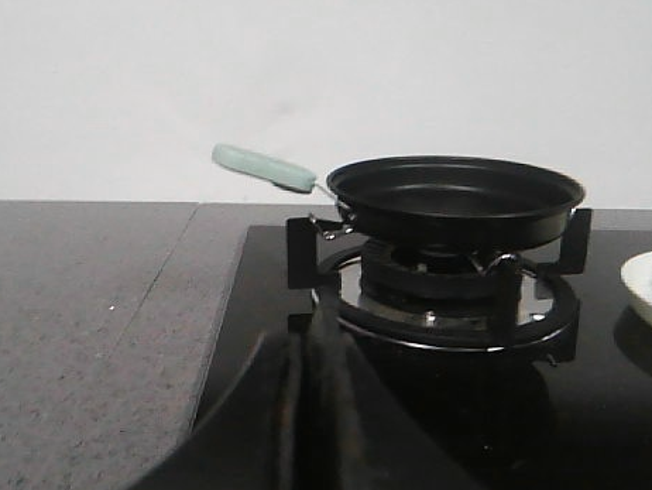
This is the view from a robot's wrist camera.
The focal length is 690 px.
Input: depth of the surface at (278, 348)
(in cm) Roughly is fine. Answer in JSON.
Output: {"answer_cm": 11}
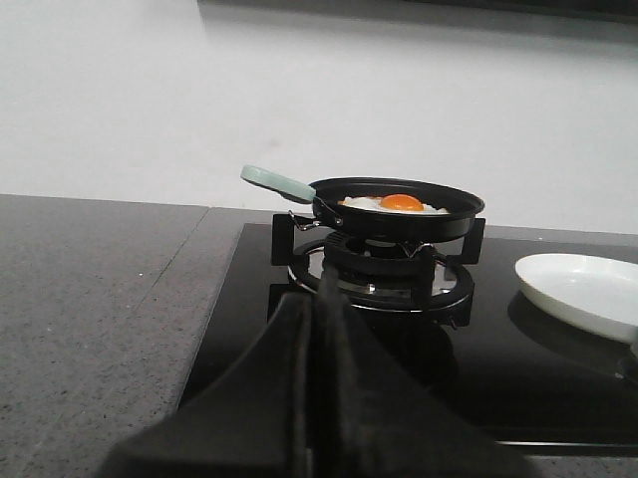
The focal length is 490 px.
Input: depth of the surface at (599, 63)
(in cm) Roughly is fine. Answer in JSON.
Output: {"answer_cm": 72}
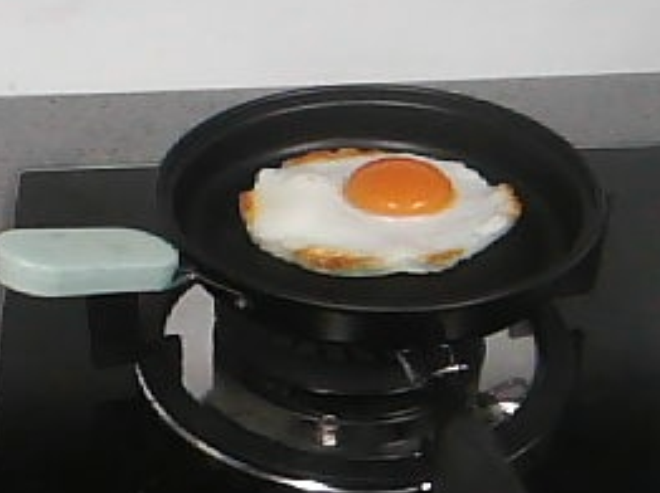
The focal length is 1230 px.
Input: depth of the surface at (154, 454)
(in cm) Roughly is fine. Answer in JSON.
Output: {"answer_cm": 47}
